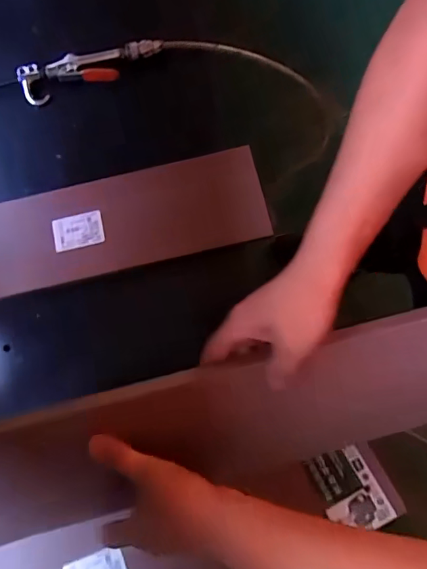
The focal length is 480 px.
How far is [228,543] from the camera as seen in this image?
14.17 inches

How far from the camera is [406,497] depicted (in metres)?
1.29

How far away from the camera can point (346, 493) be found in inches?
20.53

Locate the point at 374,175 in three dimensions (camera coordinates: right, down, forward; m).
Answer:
(0.120, -0.083, 0.365)

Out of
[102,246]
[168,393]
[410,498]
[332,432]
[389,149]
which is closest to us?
[389,149]

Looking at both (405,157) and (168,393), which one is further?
(168,393)

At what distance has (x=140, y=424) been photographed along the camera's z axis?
0.42 metres

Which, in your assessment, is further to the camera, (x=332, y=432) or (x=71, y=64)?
(x=71, y=64)

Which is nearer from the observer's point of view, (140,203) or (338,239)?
(338,239)

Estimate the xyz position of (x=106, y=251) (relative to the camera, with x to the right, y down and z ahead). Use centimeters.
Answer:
(-13.1, -4.1, 56.9)

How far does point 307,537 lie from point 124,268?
0.34m

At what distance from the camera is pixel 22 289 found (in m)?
0.56

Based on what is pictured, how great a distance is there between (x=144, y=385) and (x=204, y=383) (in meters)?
0.05

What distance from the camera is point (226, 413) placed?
433 millimetres

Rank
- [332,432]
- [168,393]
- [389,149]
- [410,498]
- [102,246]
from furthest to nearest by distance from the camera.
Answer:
[410,498], [102,246], [332,432], [168,393], [389,149]

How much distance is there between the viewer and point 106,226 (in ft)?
1.89

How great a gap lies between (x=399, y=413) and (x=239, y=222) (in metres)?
0.26

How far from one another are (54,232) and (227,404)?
0.30m

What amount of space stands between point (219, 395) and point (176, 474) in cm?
7.1

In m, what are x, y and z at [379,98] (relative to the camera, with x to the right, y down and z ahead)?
(0.124, -0.140, 0.360)

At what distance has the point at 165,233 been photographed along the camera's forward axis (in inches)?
22.91

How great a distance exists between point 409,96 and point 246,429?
0.30 meters

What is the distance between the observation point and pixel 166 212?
0.59 m
